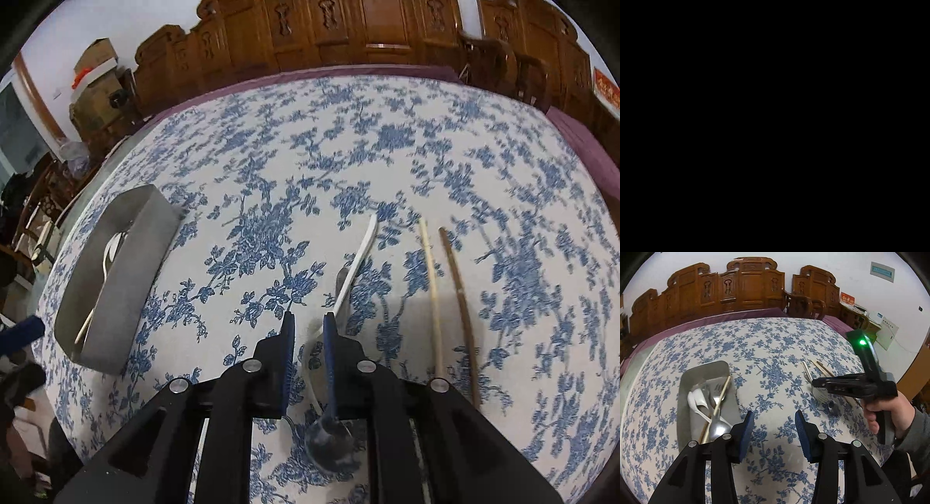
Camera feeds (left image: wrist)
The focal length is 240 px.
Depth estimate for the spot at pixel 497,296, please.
Depth: 13.3 centimeters.
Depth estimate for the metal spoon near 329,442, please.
Depth: 10.9 centimeters.
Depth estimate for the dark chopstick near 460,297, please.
Depth: 14.0 centimeters.
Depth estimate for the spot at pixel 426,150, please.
Depth: 22.3 centimeters.
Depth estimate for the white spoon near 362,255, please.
Depth: 17.4 centimeters.
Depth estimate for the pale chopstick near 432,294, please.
Depth: 14.6 centimeters.
